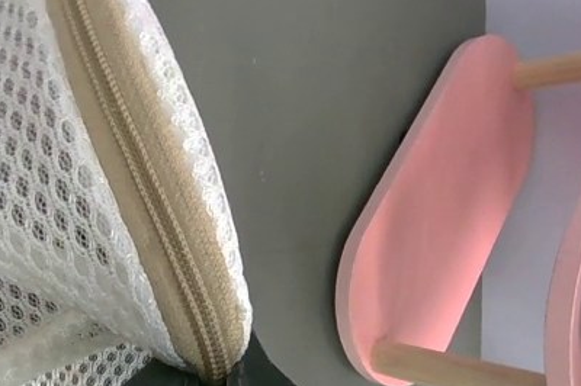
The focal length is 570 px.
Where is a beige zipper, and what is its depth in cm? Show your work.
Location: (153, 205)
Opposite edges: (99, 155), (172, 126)
Size in pixels = sqrt((172 - 99)**2 + (155 - 126)**2) = 79 px
True size ~ 1.4 cm
Depth = focal length * true size / size in pixels = 570 * 1.4 / 79 = 10.1 cm
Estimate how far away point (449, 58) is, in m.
0.565
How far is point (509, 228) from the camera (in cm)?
67.6
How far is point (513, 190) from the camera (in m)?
0.626
